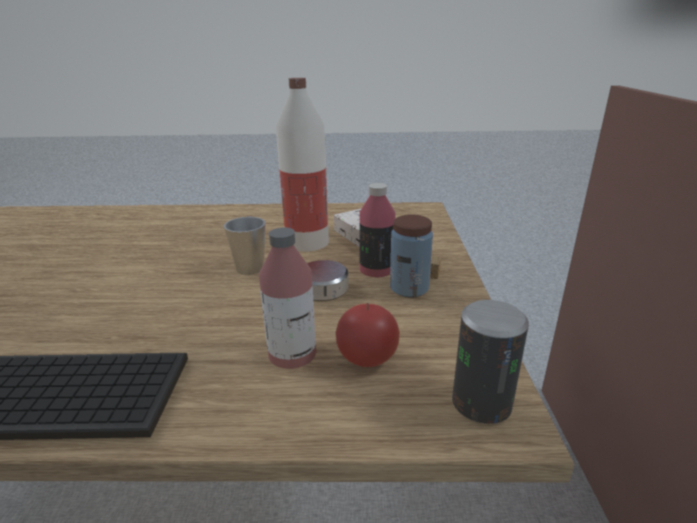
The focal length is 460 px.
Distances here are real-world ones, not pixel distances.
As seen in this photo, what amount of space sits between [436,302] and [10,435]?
559mm

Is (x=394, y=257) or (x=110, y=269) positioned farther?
(x=110, y=269)

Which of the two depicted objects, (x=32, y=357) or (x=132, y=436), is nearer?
(x=132, y=436)

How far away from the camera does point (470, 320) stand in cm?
45.6

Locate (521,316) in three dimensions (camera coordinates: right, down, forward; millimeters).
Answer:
(174, 56, 460)

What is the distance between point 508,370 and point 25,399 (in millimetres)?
529

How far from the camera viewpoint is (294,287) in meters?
0.530

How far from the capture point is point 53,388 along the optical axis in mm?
530

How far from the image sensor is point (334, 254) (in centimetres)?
87.4

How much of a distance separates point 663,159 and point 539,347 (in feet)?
3.000

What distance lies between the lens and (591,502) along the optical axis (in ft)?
3.546

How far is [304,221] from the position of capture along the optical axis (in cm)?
86.2

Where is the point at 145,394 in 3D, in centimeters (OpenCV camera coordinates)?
(-23.0, 15.1, 51.9)

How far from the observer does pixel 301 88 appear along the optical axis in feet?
2.574

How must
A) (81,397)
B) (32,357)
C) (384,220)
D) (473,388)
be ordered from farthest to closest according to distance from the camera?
(384,220) > (32,357) > (81,397) > (473,388)

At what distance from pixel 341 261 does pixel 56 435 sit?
50.8 centimetres

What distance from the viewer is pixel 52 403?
50.9 cm
